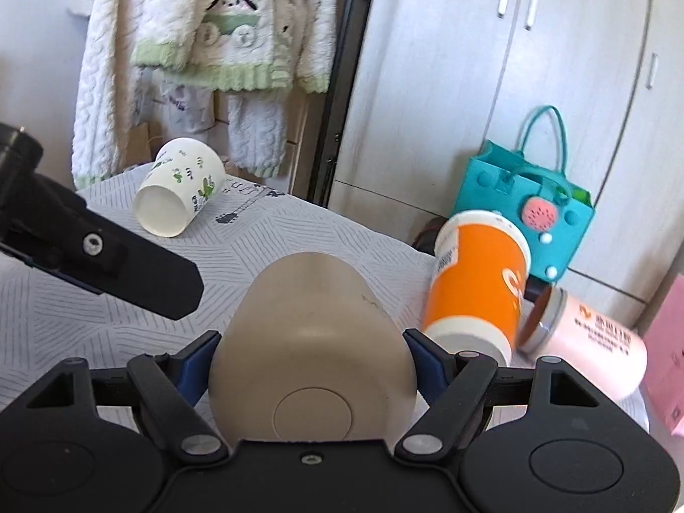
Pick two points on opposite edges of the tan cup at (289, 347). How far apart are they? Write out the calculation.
Actual span ≈ 6.0 cm
Endpoints: (217, 348), (407, 346)
Span in pixels = √((407 − 217)² + (348 − 346)²) = 190 px
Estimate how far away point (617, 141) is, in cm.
64.9
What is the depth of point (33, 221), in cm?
5.7
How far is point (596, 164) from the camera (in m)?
0.700
